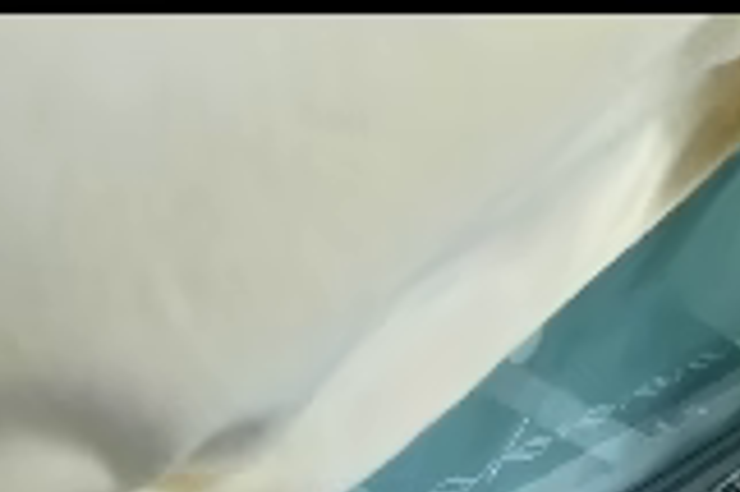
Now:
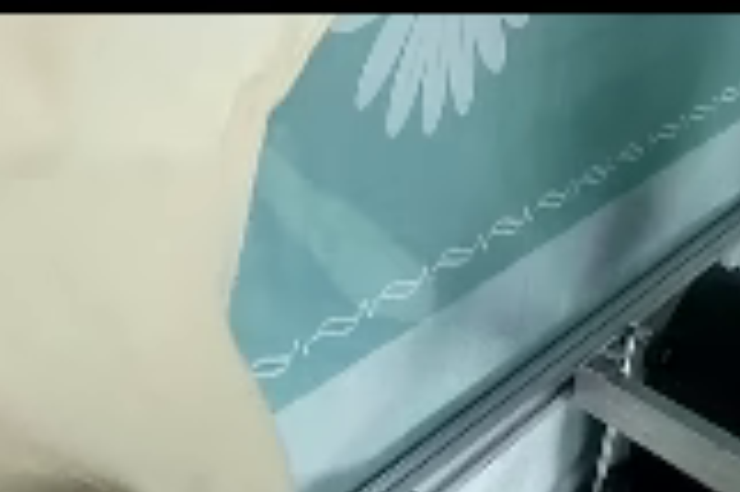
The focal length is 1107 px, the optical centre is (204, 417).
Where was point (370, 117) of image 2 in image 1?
out of view
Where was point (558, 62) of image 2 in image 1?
out of view
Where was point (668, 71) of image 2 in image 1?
out of view
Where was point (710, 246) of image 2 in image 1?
out of view
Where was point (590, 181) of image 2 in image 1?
out of view
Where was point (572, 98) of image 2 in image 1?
out of view
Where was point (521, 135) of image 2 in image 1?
out of view
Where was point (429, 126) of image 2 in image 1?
out of view
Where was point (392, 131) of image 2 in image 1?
out of view
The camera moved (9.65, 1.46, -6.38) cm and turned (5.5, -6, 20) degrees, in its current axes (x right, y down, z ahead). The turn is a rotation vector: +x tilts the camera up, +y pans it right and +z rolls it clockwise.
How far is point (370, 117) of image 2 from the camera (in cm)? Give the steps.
Match in image 1: out of view, so can't triangulate
Estimated depth ≈ 32.7 cm
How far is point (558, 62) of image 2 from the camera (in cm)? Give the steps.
Match in image 1: out of view, so can't triangulate
Estimated depth ≈ 40.3 cm
